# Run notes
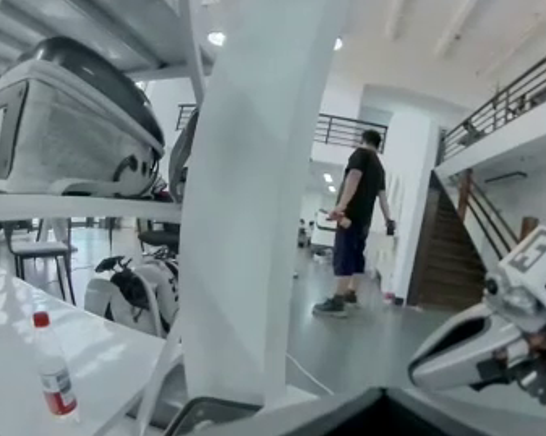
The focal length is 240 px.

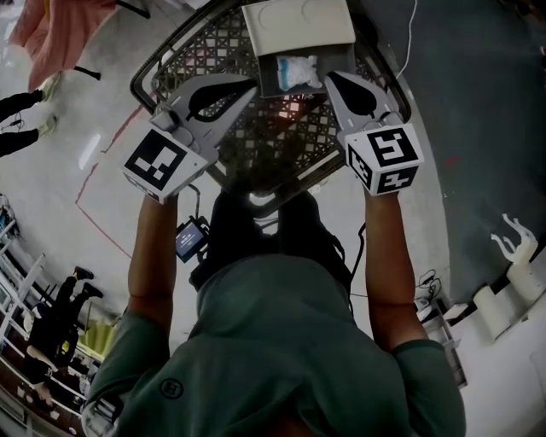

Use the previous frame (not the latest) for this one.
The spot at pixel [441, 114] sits 5.64 m from the camera.
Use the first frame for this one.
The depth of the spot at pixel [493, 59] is 4.23 m.
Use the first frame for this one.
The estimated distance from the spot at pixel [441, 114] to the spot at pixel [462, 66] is 1.57 m.
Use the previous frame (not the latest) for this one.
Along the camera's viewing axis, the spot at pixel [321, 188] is 6.51 m out.
